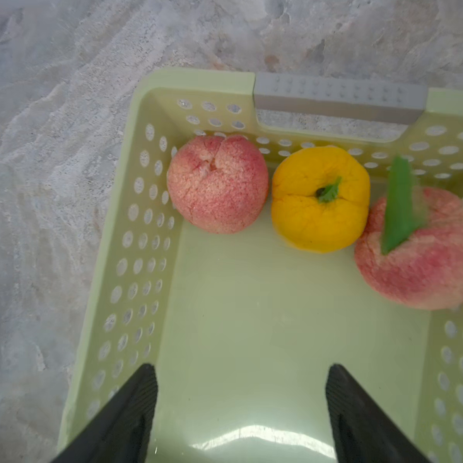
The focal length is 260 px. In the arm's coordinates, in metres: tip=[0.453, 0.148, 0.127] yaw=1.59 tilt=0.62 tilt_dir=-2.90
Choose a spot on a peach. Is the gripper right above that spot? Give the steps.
Peach: pixel (217, 173)
Where the gripper would land: (266, 321)
Gap right in the image ≈ -0.025 m
Gap up in the image ≈ 0.092 m
Image right, in the arm's axes = (cos(yaw), sin(yaw)) = (cos(1.59), sin(1.59)) = (-0.019, 1.000)
Image up, in the arm's axes = (-sin(yaw), cos(yaw)) = (-1.000, -0.019)
Move = gap right · image right + gap up · image up = -0.025 · (-0.019, 1.000) + 0.092 · (-1.000, -0.019) = (-0.092, -0.027) m
Goal = tip + move = (0.453, 0.148) + (-0.092, -0.027) = (0.361, 0.121) m
Length of the move = √((-0.092)² + (-0.027)²) = 0.096 m
Lined up (within 0.02 m)? 0.096 ≥ 0.02, so no
